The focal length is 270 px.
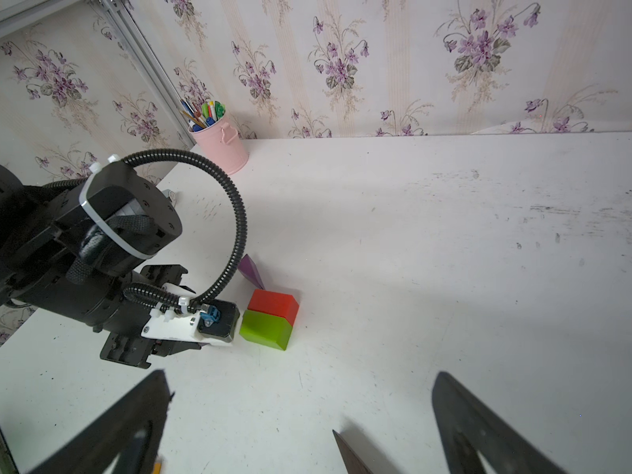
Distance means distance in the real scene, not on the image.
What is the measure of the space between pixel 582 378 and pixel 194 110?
720 mm

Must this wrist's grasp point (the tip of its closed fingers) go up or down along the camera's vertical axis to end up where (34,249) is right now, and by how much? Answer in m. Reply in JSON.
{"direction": "up", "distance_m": 0.042}

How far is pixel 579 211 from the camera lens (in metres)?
0.35

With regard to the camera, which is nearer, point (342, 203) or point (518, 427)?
point (518, 427)

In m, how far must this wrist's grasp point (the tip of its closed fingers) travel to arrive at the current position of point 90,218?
0.19

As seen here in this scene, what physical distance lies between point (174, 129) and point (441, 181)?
0.77 m

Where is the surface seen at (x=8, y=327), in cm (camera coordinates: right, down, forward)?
(-67.9, 18.7, 53.0)

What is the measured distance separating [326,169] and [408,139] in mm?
164

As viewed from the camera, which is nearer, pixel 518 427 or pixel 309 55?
pixel 518 427

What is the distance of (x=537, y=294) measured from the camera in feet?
1.00

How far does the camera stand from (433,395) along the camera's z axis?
99mm

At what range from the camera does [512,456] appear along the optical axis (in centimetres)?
6.5

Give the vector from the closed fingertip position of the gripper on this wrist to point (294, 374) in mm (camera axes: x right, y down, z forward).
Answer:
(-19, 101, 218)

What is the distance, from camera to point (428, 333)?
0.30 m

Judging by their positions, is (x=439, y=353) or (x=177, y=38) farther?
(x=177, y=38)

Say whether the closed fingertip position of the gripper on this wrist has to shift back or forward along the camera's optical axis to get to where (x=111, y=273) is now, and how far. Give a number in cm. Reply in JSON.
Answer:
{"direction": "forward", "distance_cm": 11.0}

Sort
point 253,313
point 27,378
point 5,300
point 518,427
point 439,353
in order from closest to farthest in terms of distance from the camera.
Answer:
point 5,300 → point 518,427 → point 439,353 → point 253,313 → point 27,378

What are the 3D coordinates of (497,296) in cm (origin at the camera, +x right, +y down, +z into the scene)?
(19.9, 6.2, 31.3)

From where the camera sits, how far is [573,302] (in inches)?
11.48

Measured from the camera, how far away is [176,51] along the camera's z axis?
2.134 feet

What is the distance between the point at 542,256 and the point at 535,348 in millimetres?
107

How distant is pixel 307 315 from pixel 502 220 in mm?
280

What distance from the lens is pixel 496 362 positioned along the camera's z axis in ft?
0.90

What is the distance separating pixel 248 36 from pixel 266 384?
623 mm

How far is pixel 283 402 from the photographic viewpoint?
0.974 feet

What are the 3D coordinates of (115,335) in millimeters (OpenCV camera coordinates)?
(-205, 94, 255)

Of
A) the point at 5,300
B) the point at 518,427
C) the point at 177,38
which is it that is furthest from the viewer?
the point at 177,38
